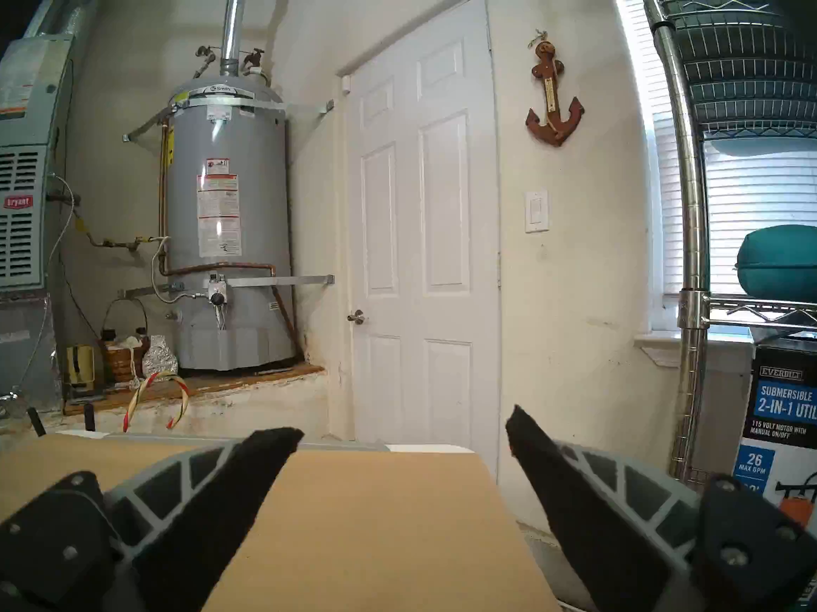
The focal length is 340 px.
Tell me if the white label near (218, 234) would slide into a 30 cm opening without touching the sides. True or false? True
